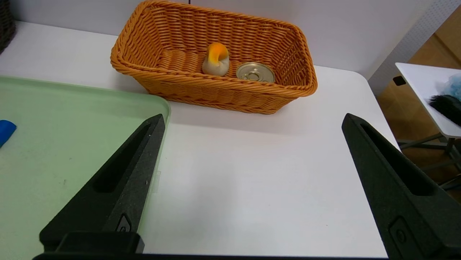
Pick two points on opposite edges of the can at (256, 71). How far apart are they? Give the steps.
Actual span ≈ 6.5 cm
Edge pixels: (237, 69), (274, 74)
Apparent span = √((274 − 237)² + (74 − 69)²) = 37 px
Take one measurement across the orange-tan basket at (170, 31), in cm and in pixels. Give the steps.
Actual span ≈ 29.5 cm
Edge pixels: (116, 41), (315, 76)
Apparent span = √((315 − 116)² + (76 − 41)²) = 202 px
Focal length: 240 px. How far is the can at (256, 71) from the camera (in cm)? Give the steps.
Distance = focal length × actual span ÷ apparent span = 240 × 6.5 ÷ 37 = 42.2 cm
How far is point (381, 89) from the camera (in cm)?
159.2
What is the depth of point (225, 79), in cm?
31.8
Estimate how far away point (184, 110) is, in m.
0.390
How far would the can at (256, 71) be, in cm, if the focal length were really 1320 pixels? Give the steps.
Distance = focal length × actual span ÷ apparent span = 1320 × 6.5 ÷ 37 = 231.9 cm
